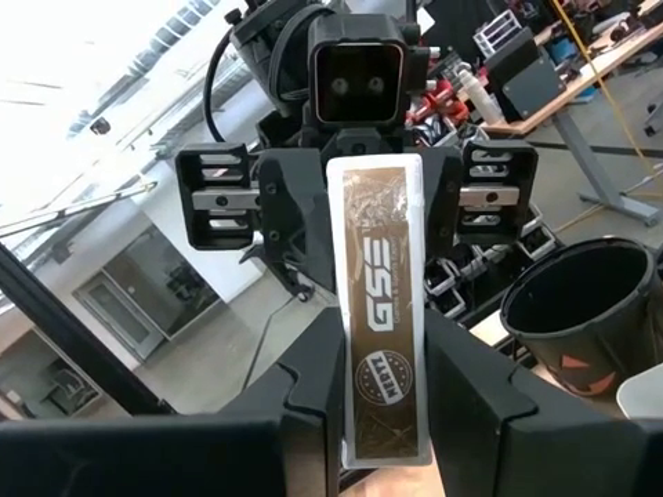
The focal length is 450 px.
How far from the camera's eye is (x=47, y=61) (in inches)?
124.52

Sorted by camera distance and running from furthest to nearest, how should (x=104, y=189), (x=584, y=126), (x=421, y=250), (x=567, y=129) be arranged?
1. (x=104, y=189)
2. (x=584, y=126)
3. (x=567, y=129)
4. (x=421, y=250)

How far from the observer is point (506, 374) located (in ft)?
0.226

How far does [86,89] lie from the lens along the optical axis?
11.906 ft

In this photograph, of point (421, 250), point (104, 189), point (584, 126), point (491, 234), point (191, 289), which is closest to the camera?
point (421, 250)

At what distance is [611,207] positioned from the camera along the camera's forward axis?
2.373m

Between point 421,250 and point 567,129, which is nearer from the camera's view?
point 421,250

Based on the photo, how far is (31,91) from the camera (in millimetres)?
3286

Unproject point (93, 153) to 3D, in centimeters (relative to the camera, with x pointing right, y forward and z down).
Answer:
(-230.3, 434.3, -91.4)

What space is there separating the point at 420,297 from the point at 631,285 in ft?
1.802

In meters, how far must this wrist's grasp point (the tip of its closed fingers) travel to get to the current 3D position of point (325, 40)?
0.153

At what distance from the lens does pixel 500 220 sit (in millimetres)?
249

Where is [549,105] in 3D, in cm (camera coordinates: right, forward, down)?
(97.6, 198.1, -64.1)

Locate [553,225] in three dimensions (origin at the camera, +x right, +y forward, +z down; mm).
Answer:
(1326, 2640, -135)

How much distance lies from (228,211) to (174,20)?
3.960 metres

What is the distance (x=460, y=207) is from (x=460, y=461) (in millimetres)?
191

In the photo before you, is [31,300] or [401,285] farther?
[31,300]

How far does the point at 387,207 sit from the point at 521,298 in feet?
1.836

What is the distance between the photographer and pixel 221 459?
35 mm

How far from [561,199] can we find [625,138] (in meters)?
0.612

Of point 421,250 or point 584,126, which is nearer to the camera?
point 421,250

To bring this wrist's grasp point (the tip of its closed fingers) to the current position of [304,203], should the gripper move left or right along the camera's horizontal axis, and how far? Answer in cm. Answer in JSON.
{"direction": "left", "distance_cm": 2.4}

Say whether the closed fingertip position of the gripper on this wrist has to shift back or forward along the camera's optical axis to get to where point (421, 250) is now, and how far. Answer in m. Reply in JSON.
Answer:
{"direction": "back", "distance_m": 0.017}

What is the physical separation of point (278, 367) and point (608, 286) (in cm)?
60.1

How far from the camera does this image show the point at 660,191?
7.358ft

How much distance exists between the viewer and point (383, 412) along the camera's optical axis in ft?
0.308

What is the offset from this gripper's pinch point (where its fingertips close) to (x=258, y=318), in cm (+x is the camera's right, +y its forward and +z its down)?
(-83.3, 497.4, 77.4)
